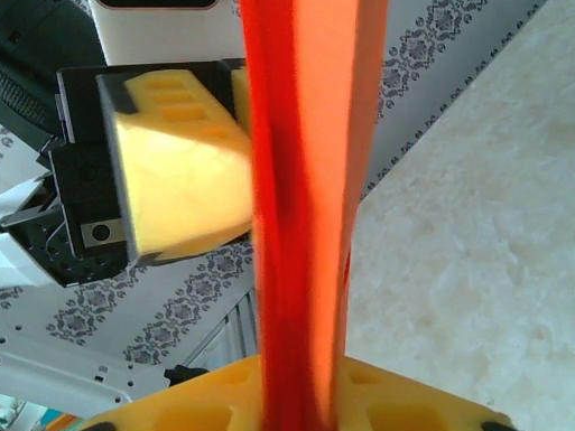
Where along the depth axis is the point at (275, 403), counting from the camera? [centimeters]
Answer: about 7.2 centimeters
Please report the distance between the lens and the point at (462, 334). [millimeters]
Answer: about 404 millimeters
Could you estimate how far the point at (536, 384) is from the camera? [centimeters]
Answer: about 32.8 centimeters
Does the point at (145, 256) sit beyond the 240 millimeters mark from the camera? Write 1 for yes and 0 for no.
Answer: 0
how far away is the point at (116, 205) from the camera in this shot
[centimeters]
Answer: about 15.9 centimeters
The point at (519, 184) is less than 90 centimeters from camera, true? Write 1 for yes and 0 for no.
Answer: 1
